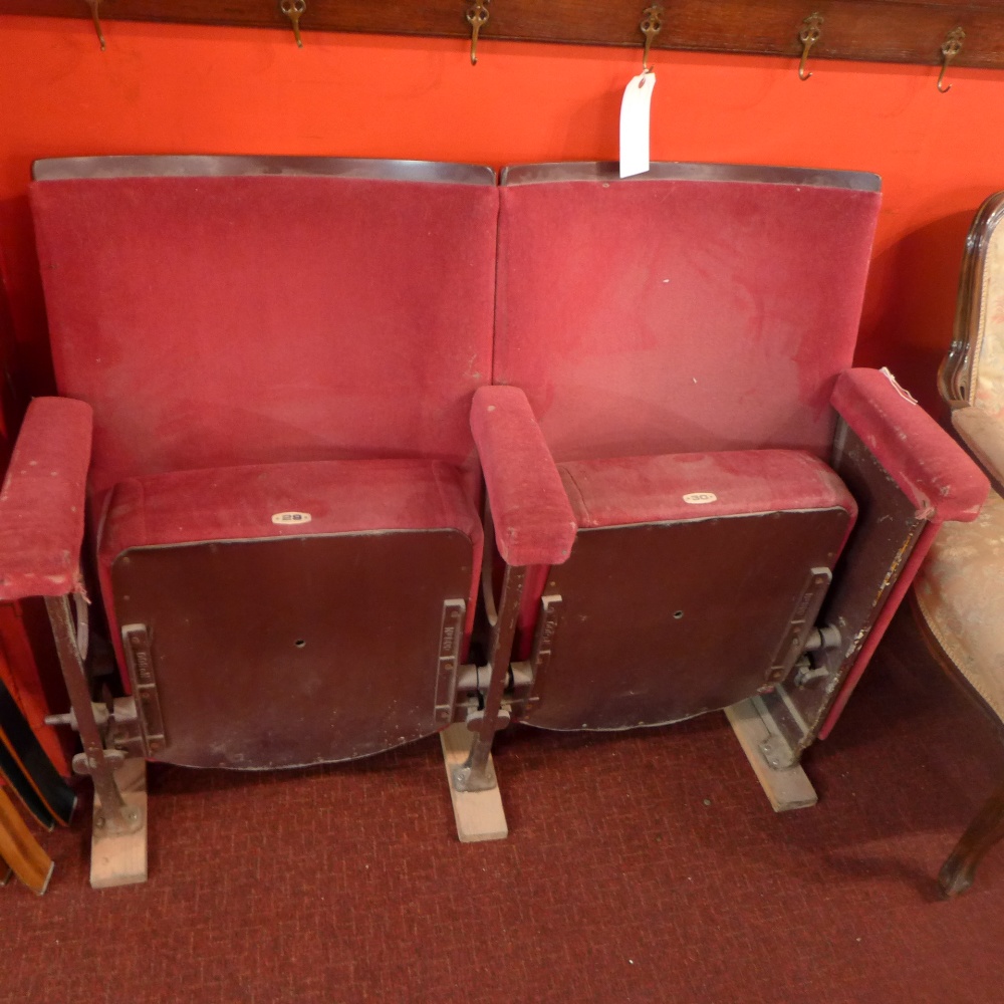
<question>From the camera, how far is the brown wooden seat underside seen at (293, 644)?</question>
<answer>1.51 metres</answer>
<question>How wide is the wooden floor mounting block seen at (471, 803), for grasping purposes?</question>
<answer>0.06 metres</answer>
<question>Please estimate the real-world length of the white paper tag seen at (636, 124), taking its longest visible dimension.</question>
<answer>0.12 metres</answer>
